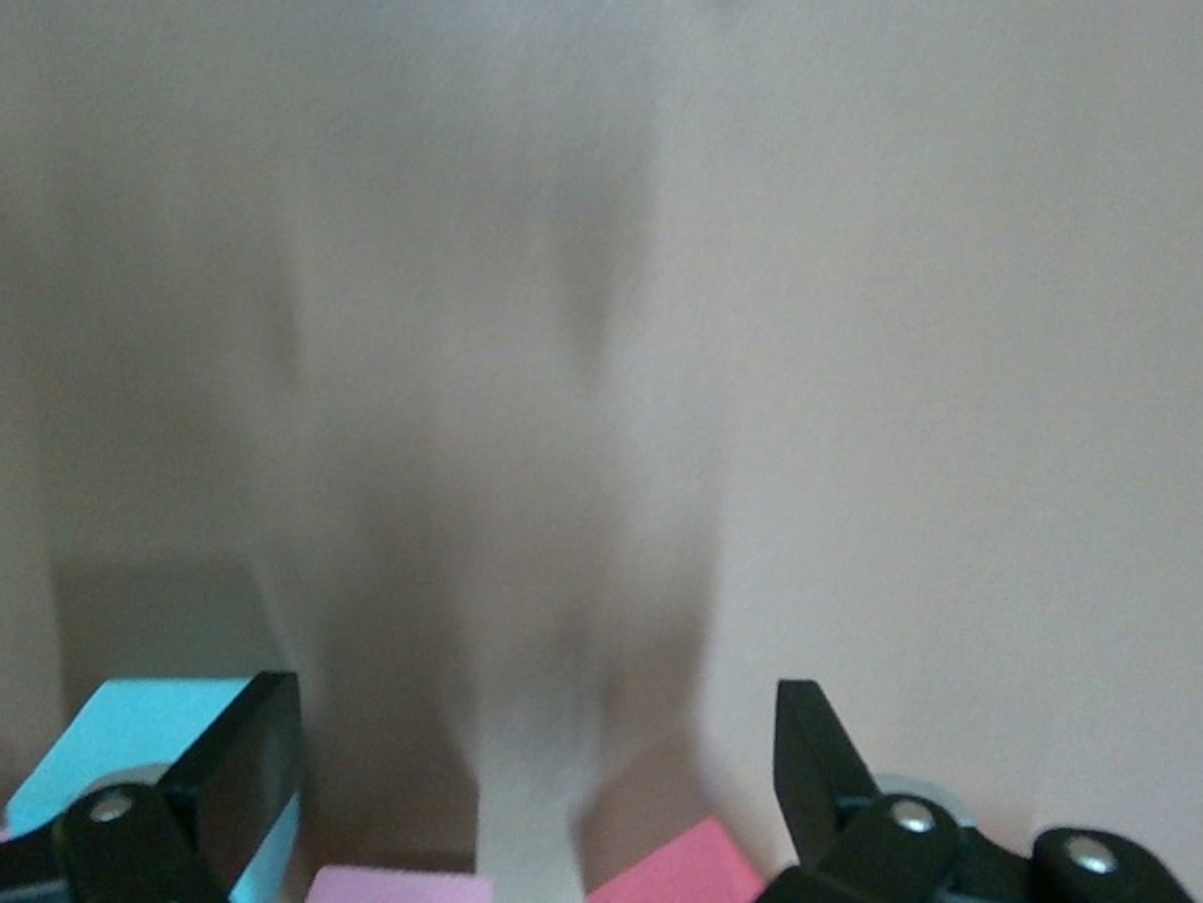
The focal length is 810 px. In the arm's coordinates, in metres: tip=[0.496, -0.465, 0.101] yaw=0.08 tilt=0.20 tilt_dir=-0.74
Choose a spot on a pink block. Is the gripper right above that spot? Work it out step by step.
Pink block: at (697, 870)
Where the gripper would land: (513, 529)
Error right in the picture: about 0.061 m
Error up in the picture: about -0.133 m
Picture right, in the arm's axes = (cos(yaw), sin(yaw)) = (cos(0.08), sin(0.08)) = (0.997, 0.080)
Picture up, in the arm's axes = (-sin(yaw), cos(yaw)) = (-0.080, 0.997)
Move = error right * picture right + error up * picture up = 0.061 * (0.997, 0.080) + (-0.133) * (-0.080, 0.997) = (0.071, -0.128) m
Goal = tip + move = (0.496, -0.465) + (0.071, -0.128) = (0.567, -0.593) m
Length of the move = sqrt(0.071^2 + (-0.128)^2) = 0.146 m
Lined up (within 0.02 m)? 0.146 >= 0.02, so no
